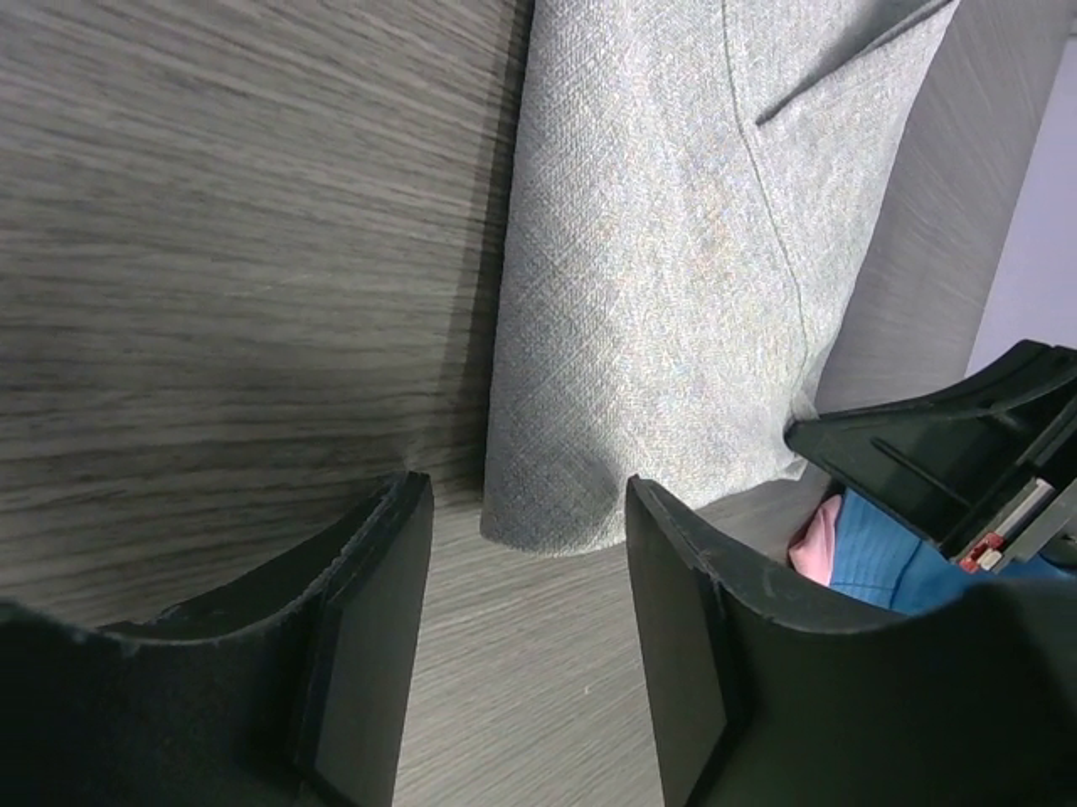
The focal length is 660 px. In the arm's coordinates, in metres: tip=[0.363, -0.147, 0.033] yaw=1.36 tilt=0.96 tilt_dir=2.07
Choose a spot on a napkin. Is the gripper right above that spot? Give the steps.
Napkin: at (655, 303)
Spot straight below the gripper: (459, 462)
Gap right in the image ≈ 0.060 m
Gap up in the image ≈ 0.034 m
Image right, in the arm's axes = (cos(yaw), sin(yaw)) = (cos(1.36), sin(1.36)) = (0.209, 0.978)
Image up, in the arm's axes = (-sin(yaw), cos(yaw)) = (-0.978, 0.209)
Move = gap right · image right + gap up · image up = 0.060 · (0.209, 0.978) + 0.034 · (-0.978, 0.209) = (-0.021, 0.066) m
Target = tip + move = (0.363, -0.147) + (-0.021, 0.066) = (0.342, -0.081) m
Length of the move = √((-0.021)² + 0.066²) = 0.069 m
Lined up (within 0.02 m)? 0.069 ≥ 0.02, so no
